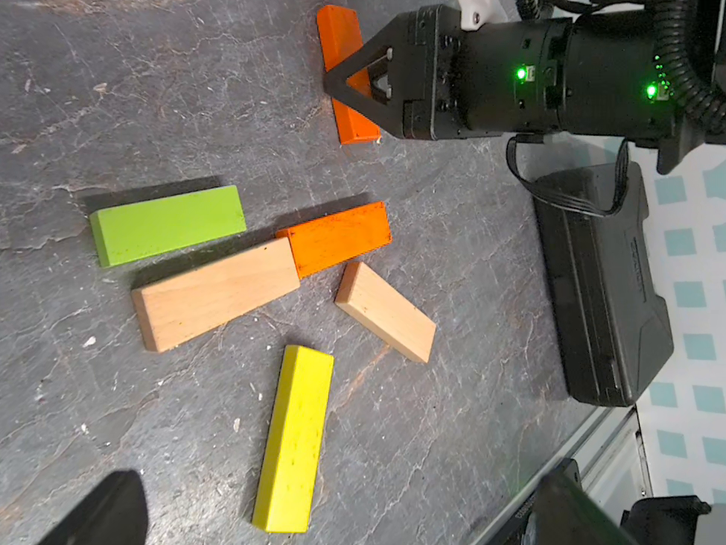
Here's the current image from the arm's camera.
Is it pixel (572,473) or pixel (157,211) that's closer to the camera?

pixel (157,211)

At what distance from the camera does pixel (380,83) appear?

0.344 m

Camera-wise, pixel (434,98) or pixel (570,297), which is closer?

pixel (434,98)

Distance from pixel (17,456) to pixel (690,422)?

0.719 m

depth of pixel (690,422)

0.663 m

